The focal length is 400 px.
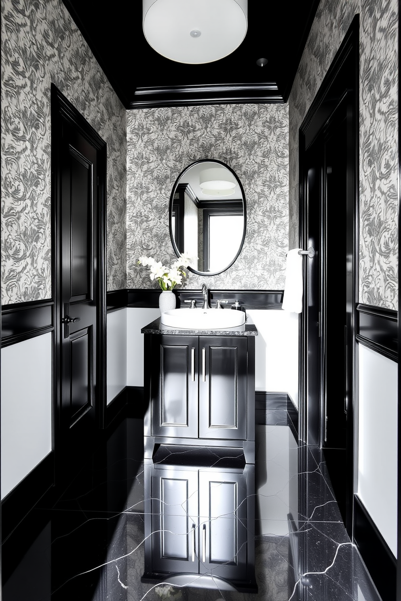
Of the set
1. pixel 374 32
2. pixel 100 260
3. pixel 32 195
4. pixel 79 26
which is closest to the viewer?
pixel 374 32

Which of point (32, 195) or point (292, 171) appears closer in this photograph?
point (32, 195)

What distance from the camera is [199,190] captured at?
10.6 feet

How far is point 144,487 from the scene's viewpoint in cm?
208

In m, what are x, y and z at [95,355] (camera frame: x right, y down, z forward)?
(-0.72, 0.37, 2.75)

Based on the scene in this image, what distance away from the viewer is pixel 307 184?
105 inches

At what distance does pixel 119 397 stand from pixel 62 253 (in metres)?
1.44

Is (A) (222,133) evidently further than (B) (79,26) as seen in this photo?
Yes

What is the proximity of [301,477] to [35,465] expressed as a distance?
4.55ft

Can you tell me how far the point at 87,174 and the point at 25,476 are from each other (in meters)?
1.78

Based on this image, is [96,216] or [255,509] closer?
[255,509]

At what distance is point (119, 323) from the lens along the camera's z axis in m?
3.22

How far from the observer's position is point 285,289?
271cm

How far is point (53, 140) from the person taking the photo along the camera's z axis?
2.04 metres

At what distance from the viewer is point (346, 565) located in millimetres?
1517

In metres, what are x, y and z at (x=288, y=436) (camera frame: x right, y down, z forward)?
(0.62, 0.96, 2.83)

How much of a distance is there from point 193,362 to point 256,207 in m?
1.48

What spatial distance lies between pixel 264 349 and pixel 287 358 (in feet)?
0.64

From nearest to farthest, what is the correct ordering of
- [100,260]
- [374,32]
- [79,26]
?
1. [374,32]
2. [79,26]
3. [100,260]

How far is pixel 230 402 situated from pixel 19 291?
133 centimetres

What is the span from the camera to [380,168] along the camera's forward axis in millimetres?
1369

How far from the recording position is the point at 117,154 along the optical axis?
3.09m

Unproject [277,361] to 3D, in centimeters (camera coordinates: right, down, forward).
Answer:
(62, 49, 325)
